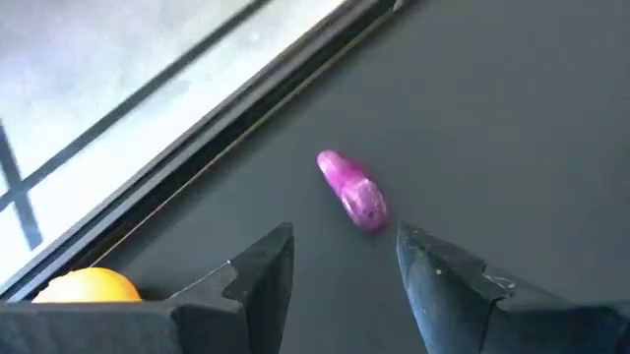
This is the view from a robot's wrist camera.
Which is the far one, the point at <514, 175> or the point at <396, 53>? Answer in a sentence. Of the two, the point at <514, 175> and the point at <396, 53>, the farther is the point at <396, 53>.
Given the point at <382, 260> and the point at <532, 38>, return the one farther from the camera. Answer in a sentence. From the camera's viewpoint, the farther of the point at <382, 260> and the point at <532, 38> is the point at <532, 38>.
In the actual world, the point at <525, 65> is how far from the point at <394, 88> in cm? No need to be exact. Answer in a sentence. The distance from the point at <525, 65> to the point at <394, 88> is 8 centimeters.
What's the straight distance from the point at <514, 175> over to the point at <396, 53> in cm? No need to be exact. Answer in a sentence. Taking depth into account, the point at <514, 175> and the point at <396, 53> are 11 centimeters apart.
